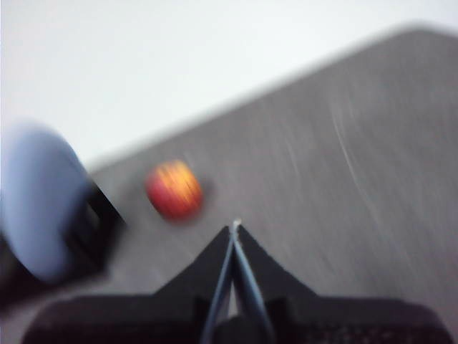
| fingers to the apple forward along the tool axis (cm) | 28 |
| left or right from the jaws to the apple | left |
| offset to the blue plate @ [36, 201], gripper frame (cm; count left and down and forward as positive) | +23, +9, +22 |
